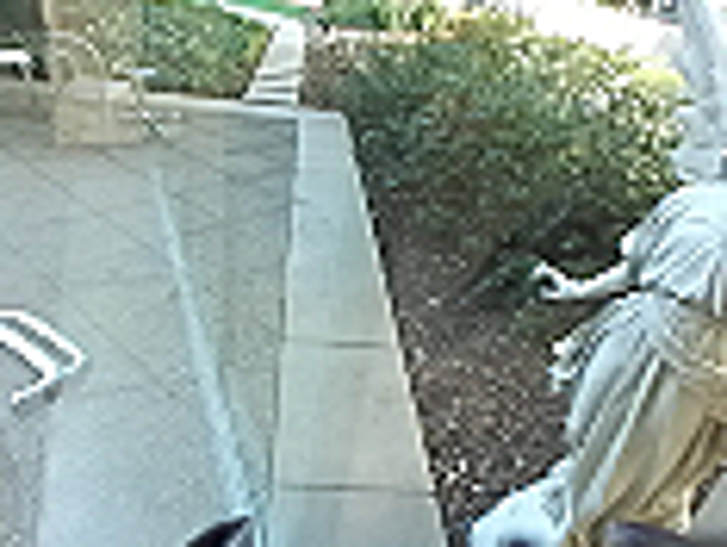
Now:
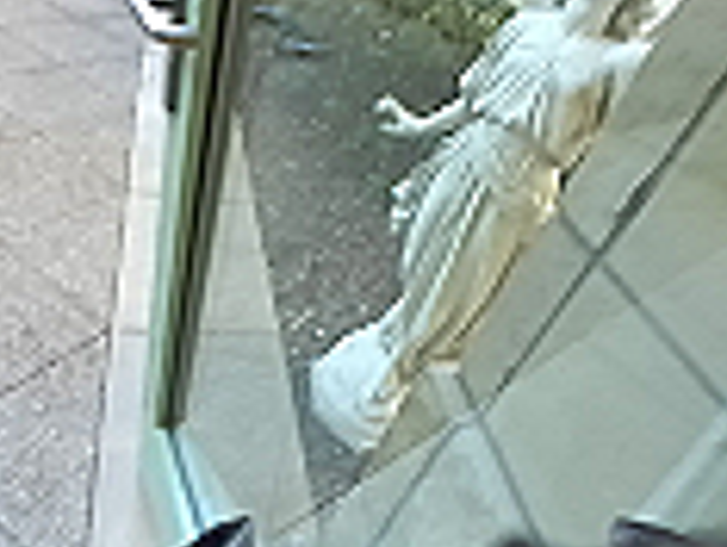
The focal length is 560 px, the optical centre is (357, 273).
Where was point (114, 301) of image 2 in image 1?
[272, 453]
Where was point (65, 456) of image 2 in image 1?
out of view
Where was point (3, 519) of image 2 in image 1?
out of view
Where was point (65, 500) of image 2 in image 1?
out of view
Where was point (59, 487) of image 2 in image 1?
out of view
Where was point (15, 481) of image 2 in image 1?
out of view
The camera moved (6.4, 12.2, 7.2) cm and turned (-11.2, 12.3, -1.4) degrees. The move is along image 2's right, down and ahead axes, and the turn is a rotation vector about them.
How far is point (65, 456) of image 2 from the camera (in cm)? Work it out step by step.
In image 1: out of view, so can't triangulate
Estimated depth ~ 127.7 cm
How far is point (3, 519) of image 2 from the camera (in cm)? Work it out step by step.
In image 1: out of view, so can't triangulate
Estimated depth ~ 115.7 cm
